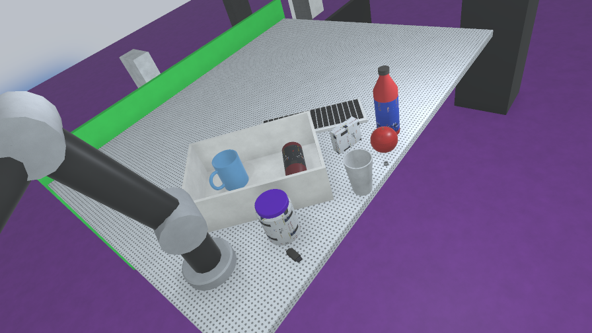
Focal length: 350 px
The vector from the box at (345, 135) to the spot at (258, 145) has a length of 273 mm.
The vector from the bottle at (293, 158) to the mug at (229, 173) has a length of 187 mm.
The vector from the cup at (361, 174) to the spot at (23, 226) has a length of 2346 mm.
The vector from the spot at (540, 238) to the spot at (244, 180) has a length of 1164 mm.
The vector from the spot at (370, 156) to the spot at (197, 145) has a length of 528 mm.
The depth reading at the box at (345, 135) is 1015 mm.
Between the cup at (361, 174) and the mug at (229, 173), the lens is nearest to the cup.
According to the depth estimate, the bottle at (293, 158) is 977 mm from the camera.
